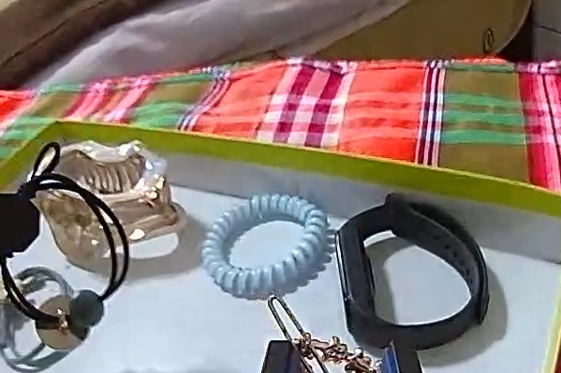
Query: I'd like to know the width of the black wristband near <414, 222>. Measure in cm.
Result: 5.2
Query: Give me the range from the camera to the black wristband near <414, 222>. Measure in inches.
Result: 8.9
